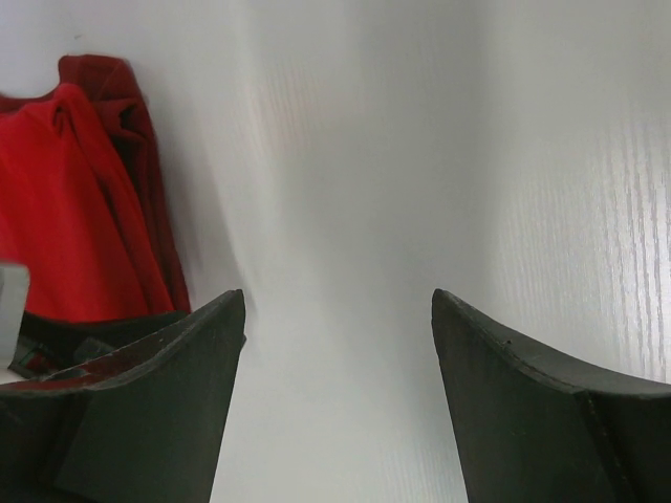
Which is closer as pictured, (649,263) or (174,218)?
(649,263)

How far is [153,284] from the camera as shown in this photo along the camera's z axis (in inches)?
12.22

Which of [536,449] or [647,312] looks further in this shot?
[647,312]

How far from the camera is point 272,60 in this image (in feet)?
0.816

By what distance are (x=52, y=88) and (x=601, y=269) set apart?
0.431 meters

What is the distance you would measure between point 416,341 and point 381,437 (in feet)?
0.292

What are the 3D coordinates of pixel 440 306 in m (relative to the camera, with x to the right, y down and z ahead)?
(0.034, 0.018, 0.137)

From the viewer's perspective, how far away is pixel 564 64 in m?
0.185

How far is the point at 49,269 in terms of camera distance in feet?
1.008

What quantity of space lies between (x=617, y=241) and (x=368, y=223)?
130 mm

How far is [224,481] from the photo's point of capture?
0.403 meters

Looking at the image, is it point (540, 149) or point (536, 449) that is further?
point (540, 149)

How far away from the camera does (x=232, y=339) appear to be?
0.132 metres

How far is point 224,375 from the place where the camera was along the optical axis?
12.4 centimetres

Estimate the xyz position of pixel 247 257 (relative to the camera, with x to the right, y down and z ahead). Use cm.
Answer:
(-6.8, 0.2, 30.4)

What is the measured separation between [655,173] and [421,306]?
0.134 metres

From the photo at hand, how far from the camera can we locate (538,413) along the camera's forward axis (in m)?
0.070

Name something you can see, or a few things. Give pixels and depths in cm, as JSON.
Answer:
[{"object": "red cloth", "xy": [73, 200], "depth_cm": 27.0}]
